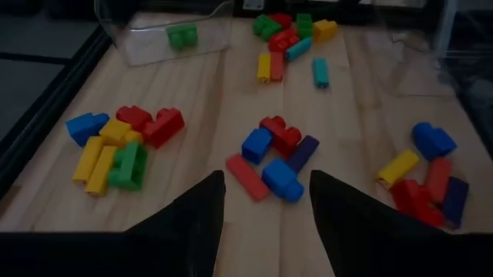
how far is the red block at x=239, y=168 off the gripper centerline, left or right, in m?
Estimate: 0.024m left.
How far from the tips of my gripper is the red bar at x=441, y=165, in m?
Distance is 0.384m.
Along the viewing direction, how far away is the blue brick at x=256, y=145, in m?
Maybe 0.366m.
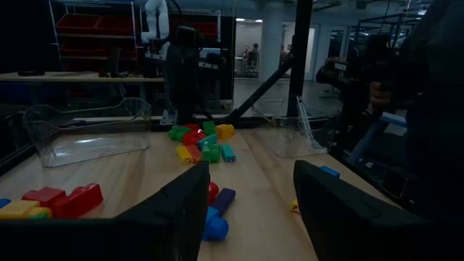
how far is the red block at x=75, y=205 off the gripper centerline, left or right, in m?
Estimate: 0.248m left.
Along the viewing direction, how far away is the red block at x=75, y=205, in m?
Maybe 0.348m.
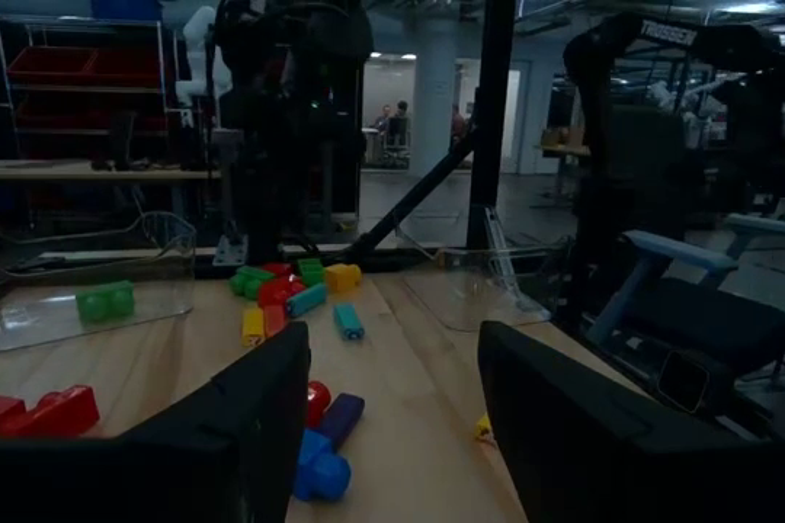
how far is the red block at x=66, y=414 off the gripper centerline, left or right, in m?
Estimate: 0.239m left.
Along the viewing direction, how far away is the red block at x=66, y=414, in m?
Maybe 0.365m.
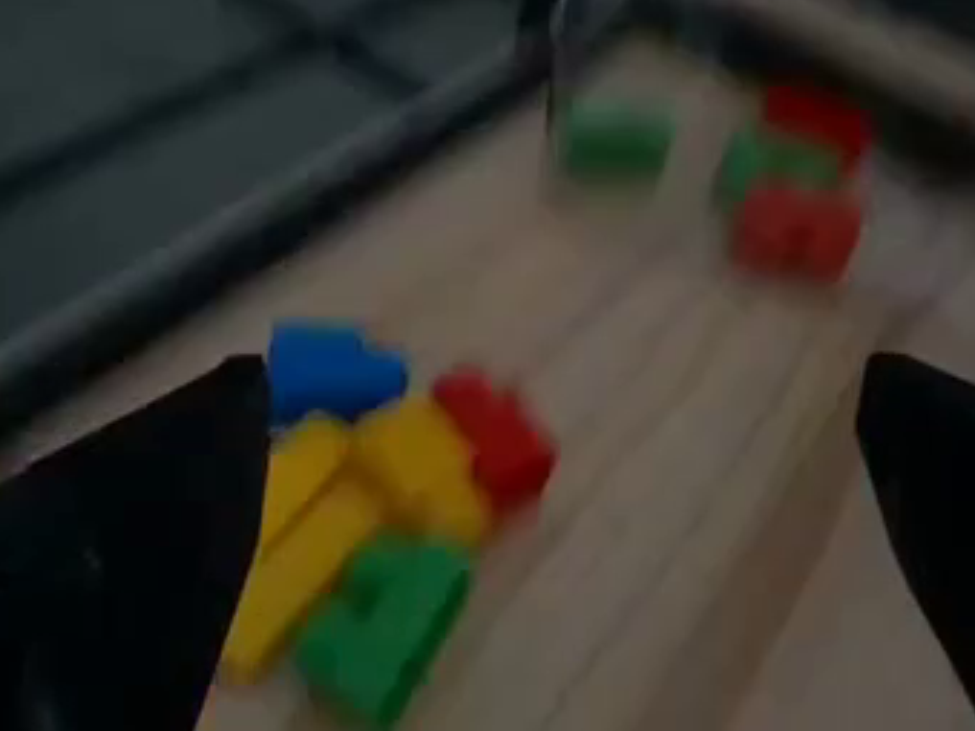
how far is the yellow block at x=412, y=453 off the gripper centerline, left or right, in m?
Estimate: 0.044m left.
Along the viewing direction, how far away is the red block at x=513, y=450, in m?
Maybe 0.362m.
